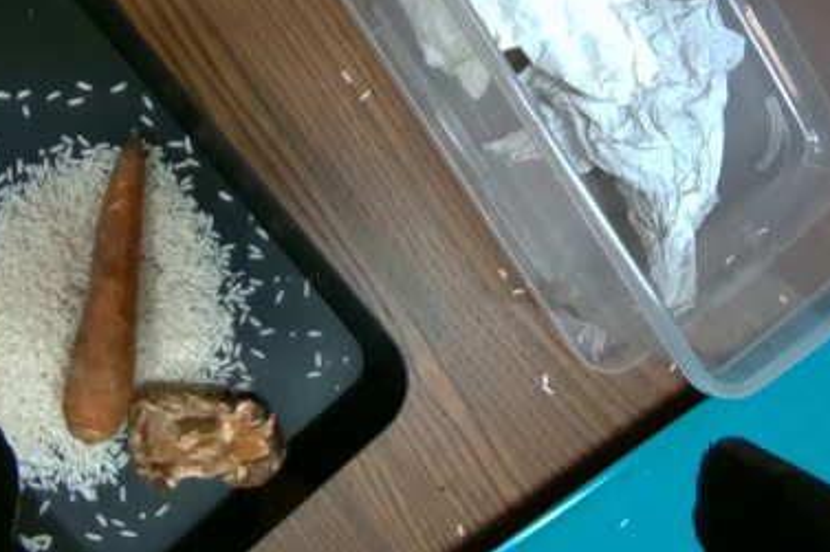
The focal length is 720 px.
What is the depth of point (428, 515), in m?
0.341
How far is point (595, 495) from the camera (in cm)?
35.6
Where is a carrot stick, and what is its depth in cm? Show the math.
Position in the image: (104, 344)
Endpoints: (88, 440), (145, 153)
Apparent span = √((145 - 88)² + (440 - 153)²) = 293 px
Real span ≈ 11.9 cm
Distance = focal length · real span / apparent span = 720 · 11.9 / 293 = 29.2 cm
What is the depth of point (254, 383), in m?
0.321
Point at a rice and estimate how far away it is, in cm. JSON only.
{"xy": [7, 276], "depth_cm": 29.8}
